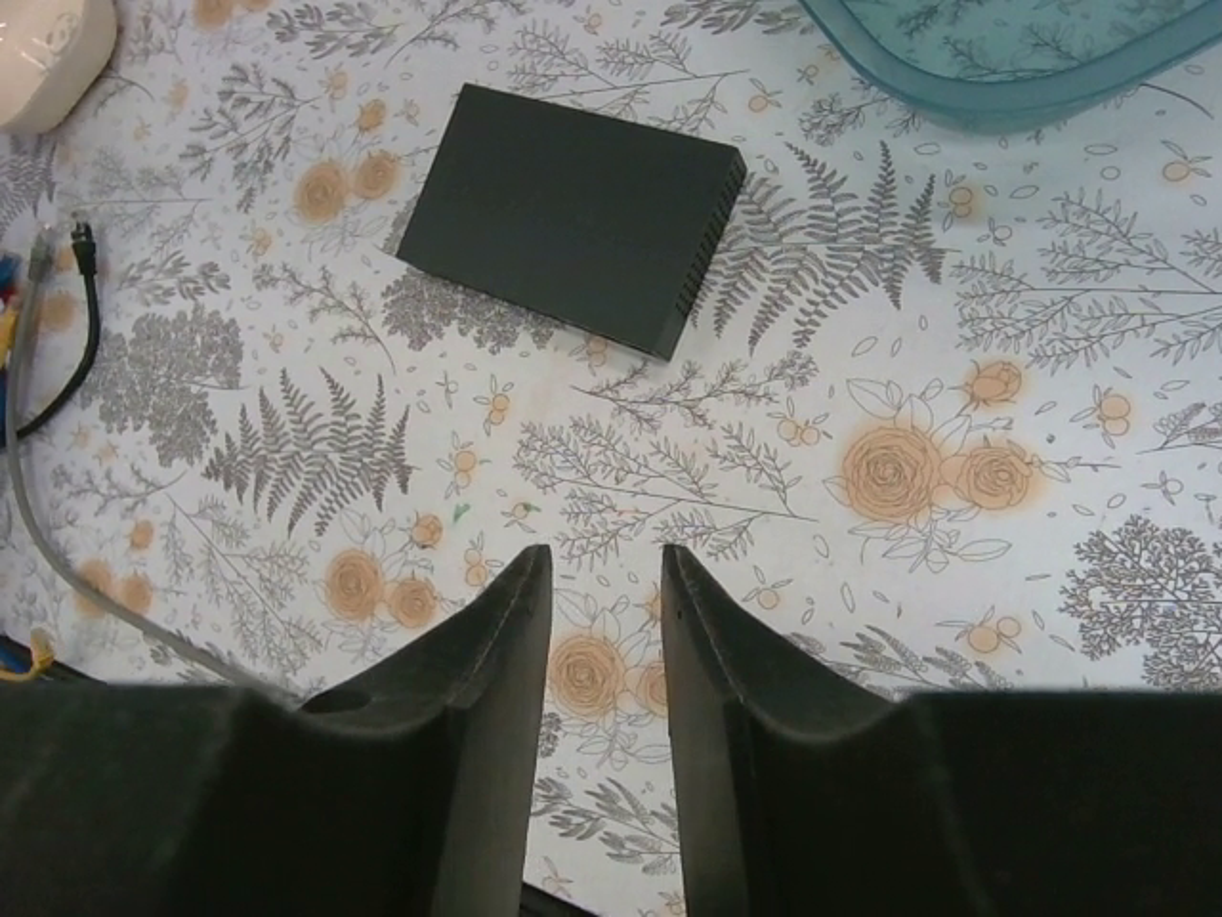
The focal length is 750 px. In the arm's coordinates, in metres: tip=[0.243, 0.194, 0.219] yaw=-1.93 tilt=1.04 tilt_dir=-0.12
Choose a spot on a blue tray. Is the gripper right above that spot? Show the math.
Blue tray: pixel (982, 65)
Spot straight below the gripper: (777, 562)
Error right in the image ≈ 0.096 m
Error up in the image ≈ 0.217 m
Image right, in the arm's axes = (cos(yaw), sin(yaw)) = (cos(-1.93), sin(-1.93)) = (-0.352, -0.936)
Image up, in the arm's axes = (-sin(yaw), cos(yaw)) = (0.936, -0.352)
Move = error right × image right + error up × image up = 0.096 × (-0.352, -0.936) + 0.217 × (0.936, -0.352) = (0.169, -0.166) m
Goal = tip + move = (0.243, 0.194) + (0.169, -0.166) = (0.412, 0.028) m
Length of the move = √(0.169² + (-0.166)²) = 0.237 m
Lined up (within 0.02 m)? 0.237 ≥ 0.02, so no
